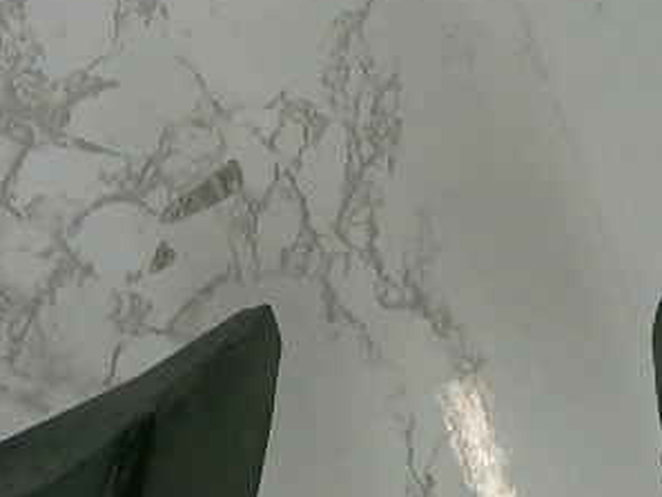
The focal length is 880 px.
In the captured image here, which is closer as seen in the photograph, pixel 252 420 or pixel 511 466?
pixel 252 420

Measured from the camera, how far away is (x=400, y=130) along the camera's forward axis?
266mm

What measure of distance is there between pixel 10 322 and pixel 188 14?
0.325 feet

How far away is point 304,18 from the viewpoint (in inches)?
10.53

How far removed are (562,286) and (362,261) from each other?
0.206 ft

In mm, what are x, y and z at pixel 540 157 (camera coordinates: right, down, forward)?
(66, -29, 270)

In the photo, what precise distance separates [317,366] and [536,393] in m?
0.066

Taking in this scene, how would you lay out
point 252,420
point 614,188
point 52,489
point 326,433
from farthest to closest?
1. point 614,188
2. point 326,433
3. point 252,420
4. point 52,489

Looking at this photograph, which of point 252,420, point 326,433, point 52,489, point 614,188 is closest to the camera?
point 52,489

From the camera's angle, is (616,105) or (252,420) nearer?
(252,420)

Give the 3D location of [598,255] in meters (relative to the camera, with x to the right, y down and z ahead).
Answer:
(0.084, 0.002, 0.267)

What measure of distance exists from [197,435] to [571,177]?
189 millimetres

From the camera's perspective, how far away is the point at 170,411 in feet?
0.338

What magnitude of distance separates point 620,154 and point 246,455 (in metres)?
0.185

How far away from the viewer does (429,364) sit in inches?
10.08

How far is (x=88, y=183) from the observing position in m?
0.253

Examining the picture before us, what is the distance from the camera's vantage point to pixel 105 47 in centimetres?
25.9

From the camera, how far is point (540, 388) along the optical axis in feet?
0.848

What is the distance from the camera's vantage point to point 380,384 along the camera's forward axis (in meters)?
0.254

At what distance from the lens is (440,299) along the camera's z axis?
259 mm

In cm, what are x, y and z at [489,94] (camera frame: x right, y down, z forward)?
(5.0, -4.9, 27.1)

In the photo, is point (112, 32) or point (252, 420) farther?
point (112, 32)

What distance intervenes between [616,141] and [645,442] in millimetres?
96
